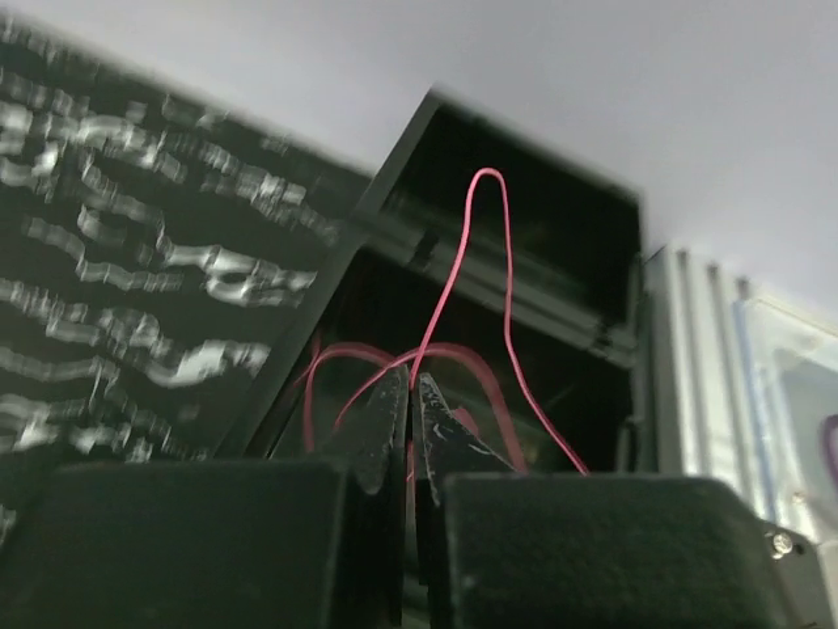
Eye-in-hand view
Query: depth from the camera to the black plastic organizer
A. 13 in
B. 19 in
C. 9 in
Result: A
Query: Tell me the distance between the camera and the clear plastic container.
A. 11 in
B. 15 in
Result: B
